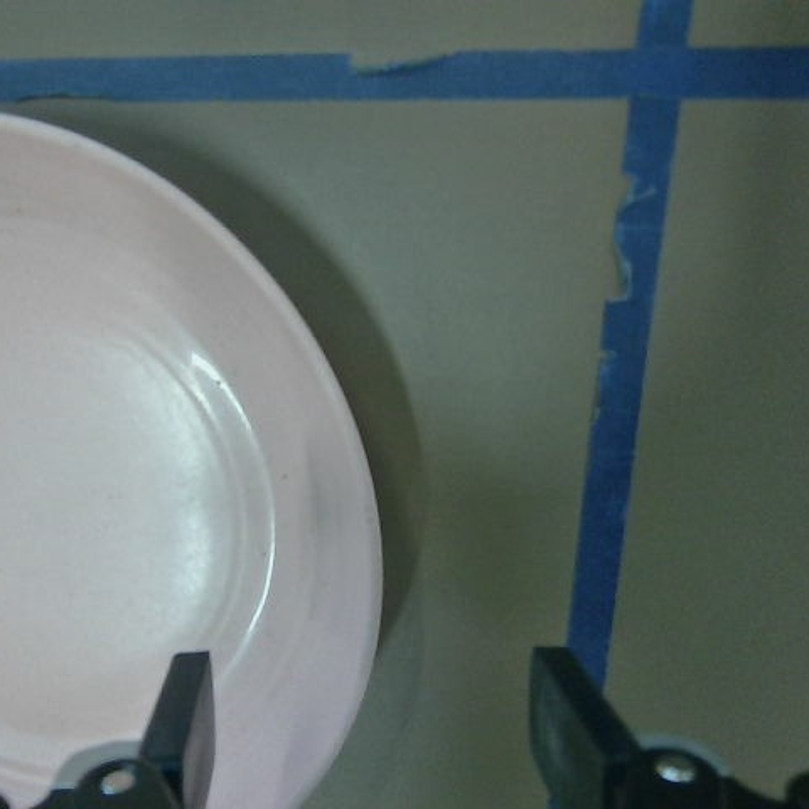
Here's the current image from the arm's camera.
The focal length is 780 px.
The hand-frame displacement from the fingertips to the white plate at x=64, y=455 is 3.0 in left, 1.5 in up and 2.0 in forward.
